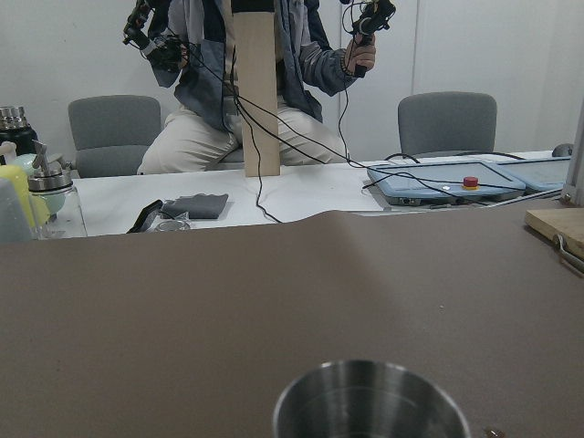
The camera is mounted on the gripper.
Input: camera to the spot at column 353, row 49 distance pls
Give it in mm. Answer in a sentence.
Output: From where the picture was taken, the spot at column 353, row 49 is about 1232 millimetres away.
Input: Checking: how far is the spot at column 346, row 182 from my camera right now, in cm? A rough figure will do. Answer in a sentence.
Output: Looking through the camera, the spot at column 346, row 182 is about 105 centimetres away.
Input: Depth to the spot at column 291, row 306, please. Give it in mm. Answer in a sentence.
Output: The camera is separated from the spot at column 291, row 306 by 360 millimetres.
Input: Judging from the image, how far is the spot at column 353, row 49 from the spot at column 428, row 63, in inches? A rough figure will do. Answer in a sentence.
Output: The real-world distance between the spot at column 353, row 49 and the spot at column 428, row 63 is approximately 52 inches.
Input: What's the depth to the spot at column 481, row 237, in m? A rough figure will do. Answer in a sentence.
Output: The distance from the camera to the spot at column 481, row 237 is 0.48 metres.
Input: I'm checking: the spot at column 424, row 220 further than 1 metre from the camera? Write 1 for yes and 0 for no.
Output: 0
